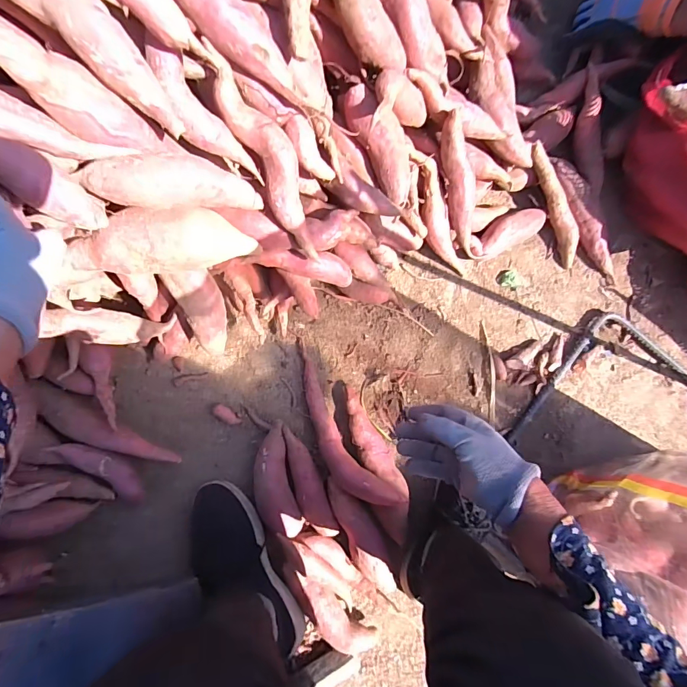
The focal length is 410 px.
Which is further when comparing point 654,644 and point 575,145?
point 575,145

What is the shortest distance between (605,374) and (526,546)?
448 millimetres

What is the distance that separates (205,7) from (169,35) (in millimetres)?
44

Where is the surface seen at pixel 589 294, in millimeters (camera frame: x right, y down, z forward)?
(413, -82, 693)

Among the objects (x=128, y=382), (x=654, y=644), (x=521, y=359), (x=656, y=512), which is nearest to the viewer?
(x=654, y=644)

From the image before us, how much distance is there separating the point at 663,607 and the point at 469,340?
378mm

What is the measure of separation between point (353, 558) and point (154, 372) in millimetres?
382

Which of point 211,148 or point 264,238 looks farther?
point 264,238

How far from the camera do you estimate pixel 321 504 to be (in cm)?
57.8

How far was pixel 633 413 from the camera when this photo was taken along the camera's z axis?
2.217 feet

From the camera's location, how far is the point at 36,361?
0.497m

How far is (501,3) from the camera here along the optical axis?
570mm

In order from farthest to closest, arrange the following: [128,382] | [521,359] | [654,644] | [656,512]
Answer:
[521,359], [128,382], [656,512], [654,644]

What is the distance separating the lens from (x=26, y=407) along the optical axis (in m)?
0.470

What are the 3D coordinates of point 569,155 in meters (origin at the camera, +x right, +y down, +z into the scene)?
(0.378, -0.314, 0.690)

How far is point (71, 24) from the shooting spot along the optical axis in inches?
12.11

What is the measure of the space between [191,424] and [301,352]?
184mm

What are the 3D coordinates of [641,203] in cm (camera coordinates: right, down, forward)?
(48.4, -22.7, 66.9)

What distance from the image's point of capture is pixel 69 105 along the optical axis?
0.327 metres

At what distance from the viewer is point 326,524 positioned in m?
0.582

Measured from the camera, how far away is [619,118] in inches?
28.52

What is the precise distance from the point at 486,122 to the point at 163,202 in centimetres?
43.3

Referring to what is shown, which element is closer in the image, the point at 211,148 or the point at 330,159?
the point at 211,148
